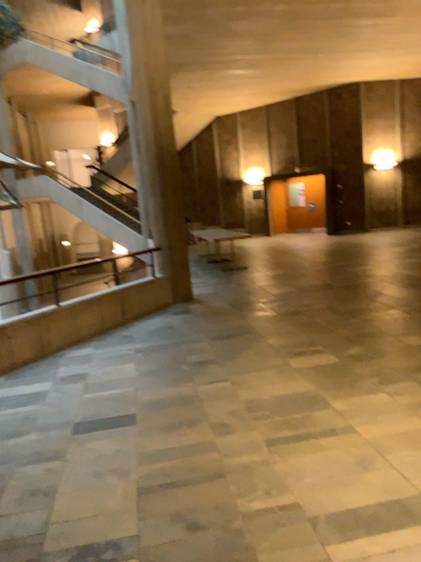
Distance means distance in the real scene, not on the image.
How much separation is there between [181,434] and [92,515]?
852 mm

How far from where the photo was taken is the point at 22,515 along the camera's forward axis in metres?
2.43

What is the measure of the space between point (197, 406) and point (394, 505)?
5.30 ft

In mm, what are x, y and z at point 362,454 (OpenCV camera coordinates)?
(871, 1013, 2686)

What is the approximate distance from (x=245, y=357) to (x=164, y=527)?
2.28 metres

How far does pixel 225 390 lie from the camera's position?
3732 millimetres

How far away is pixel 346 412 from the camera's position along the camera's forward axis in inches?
126

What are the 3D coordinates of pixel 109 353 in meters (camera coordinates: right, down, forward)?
(-1.09, 0.80, 4.99)

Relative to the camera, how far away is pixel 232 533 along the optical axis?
7.06 ft

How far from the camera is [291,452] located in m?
2.77

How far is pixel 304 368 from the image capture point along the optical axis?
4016mm

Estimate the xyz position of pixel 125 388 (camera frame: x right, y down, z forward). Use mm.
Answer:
(-743, 938, 3990)

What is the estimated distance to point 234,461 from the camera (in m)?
2.73

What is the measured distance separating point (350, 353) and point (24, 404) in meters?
2.88

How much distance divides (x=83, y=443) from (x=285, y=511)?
1.48 m

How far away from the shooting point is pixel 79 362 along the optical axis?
4.82 metres

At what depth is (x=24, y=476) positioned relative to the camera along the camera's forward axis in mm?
2787
